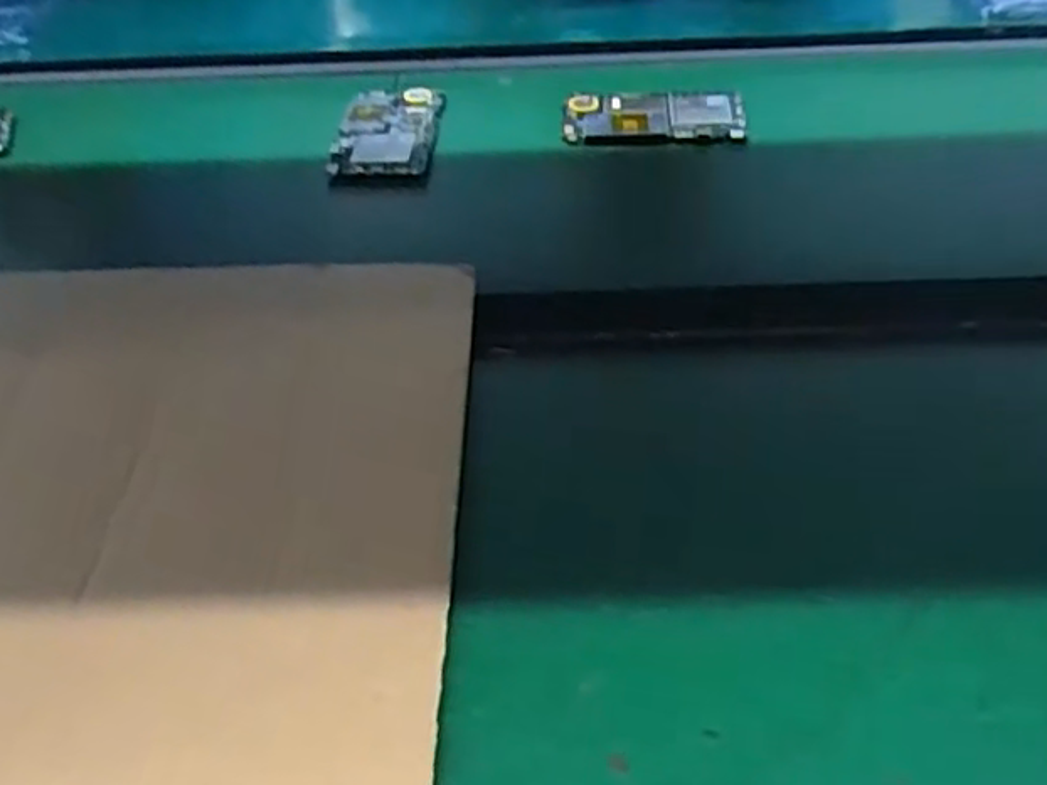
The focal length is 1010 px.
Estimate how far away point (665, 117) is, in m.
0.696
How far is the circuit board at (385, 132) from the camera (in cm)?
68.8
